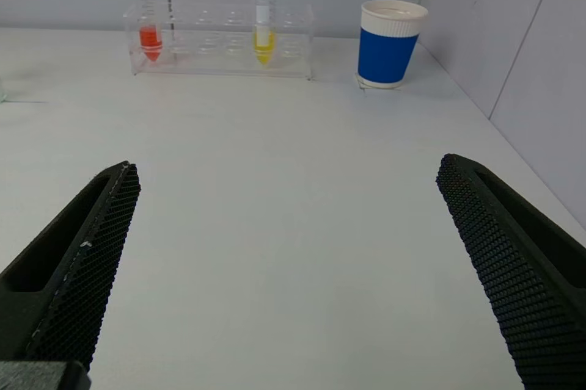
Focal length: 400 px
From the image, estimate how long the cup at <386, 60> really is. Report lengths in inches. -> 4 inches
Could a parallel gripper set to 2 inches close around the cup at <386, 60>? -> no
